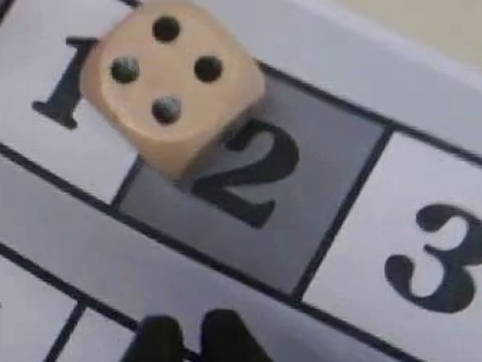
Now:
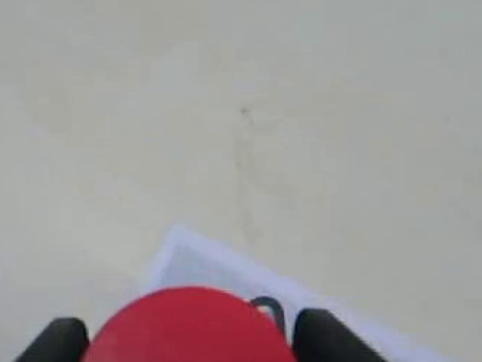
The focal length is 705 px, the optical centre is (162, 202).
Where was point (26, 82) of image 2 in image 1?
out of view
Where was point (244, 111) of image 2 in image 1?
out of view
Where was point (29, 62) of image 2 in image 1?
out of view
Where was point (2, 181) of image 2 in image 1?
out of view
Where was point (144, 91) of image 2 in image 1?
out of view
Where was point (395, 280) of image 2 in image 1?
out of view
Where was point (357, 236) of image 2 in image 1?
out of view
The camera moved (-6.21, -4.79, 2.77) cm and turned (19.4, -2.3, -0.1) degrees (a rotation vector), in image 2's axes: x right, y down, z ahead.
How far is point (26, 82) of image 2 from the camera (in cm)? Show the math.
Same point in image 1: out of view, so can't triangulate
Depth ≈ 19.5 cm
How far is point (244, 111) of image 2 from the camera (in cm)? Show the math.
Same point in image 1: out of view, so can't triangulate
Depth ≈ 18.4 cm
